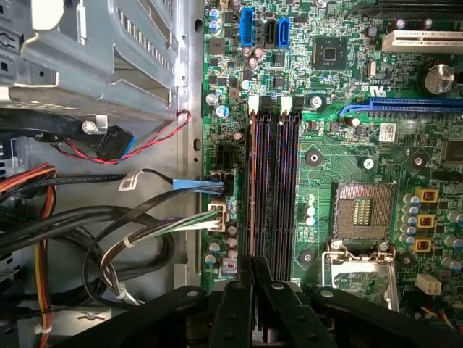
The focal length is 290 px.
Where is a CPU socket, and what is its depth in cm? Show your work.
Position in the image: (362, 210)
Edge pixels: (335, 210), (390, 212)
Apparent span = √((390 - 335)² + (212 - 210)²) = 55 px
Actual span ≈ 4.1 cm
Depth = focal length × actual span / apparent span = 290 × 4.1 / 55 = 21.6 cm
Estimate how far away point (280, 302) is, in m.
0.10
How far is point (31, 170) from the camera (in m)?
0.18
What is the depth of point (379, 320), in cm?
8.9
